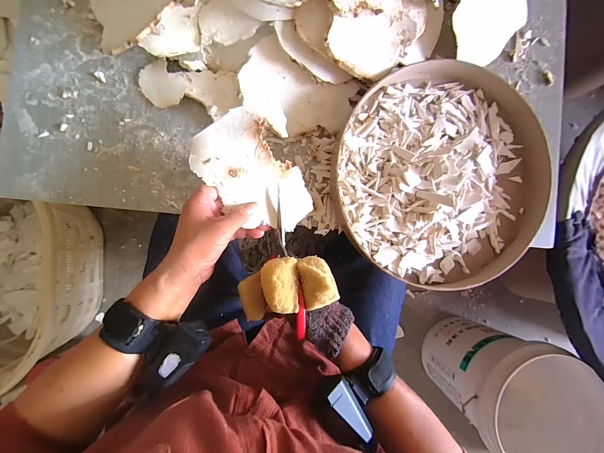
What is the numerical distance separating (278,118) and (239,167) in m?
0.077

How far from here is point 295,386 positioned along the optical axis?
12.35 inches

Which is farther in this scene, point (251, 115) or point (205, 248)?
point (251, 115)

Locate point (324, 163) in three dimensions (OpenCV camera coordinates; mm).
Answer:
(33, -92, 380)

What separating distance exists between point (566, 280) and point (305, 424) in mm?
645

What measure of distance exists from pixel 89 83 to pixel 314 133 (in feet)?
1.059

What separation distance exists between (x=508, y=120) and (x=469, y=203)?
6.05 inches

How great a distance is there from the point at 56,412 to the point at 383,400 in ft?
0.977

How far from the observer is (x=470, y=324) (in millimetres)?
802

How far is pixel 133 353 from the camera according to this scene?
0.804 ft

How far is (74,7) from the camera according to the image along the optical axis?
368 millimetres

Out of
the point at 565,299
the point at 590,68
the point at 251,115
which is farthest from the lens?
the point at 590,68

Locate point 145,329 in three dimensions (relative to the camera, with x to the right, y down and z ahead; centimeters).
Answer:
(-14.5, 9.6, 24.2)

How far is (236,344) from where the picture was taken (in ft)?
1.161

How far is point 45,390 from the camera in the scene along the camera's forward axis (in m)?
0.215

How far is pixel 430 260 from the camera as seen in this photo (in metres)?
0.372

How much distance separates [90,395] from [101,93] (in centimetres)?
37.3

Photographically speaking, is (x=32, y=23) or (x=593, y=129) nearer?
(x=32, y=23)

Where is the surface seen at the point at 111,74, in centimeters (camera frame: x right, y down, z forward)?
(-26.8, -21.3, 36.7)

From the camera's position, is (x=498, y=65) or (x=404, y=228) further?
(x=498, y=65)

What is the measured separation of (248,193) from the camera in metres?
0.316

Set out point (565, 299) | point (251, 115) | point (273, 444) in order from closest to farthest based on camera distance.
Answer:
point (273, 444)
point (251, 115)
point (565, 299)

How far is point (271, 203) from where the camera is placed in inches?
12.78
